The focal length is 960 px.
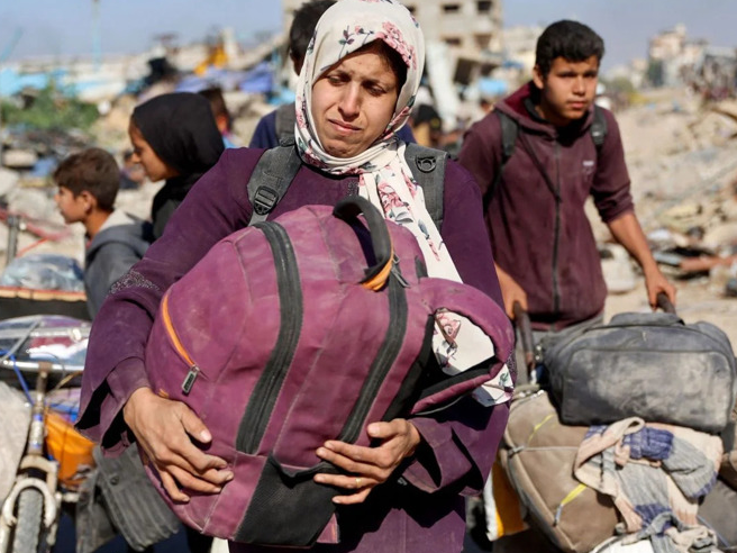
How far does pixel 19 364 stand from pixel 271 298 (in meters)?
2.35

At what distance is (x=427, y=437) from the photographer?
1.62 meters

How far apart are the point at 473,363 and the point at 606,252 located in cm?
903

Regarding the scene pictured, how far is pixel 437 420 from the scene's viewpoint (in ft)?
5.43

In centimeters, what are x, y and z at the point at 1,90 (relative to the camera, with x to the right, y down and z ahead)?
(-1222, -619, 3195)

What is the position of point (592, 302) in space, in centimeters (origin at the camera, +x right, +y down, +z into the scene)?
(86, 10, 373)

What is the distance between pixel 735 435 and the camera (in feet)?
9.66

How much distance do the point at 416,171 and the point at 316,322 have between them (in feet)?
1.85

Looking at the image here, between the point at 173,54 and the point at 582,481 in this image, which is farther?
the point at 173,54

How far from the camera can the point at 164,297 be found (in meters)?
1.63

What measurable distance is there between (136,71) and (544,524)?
36000 millimetres

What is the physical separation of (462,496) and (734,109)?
27.0 m

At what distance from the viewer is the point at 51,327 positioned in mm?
3667

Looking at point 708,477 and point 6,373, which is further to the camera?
point 6,373

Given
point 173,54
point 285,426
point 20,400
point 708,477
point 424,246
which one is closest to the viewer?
point 285,426

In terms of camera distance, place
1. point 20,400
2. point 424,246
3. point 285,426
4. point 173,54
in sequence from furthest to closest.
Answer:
point 173,54 → point 20,400 → point 424,246 → point 285,426

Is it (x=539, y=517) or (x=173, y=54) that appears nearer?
(x=539, y=517)

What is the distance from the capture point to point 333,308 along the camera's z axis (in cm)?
145

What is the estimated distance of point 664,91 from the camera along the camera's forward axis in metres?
73.2

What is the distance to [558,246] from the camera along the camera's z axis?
371 centimetres

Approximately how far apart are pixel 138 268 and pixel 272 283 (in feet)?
1.50

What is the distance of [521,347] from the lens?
3.48 meters

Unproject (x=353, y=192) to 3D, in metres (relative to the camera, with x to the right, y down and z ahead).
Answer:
(-0.03, -0.16, 1.88)
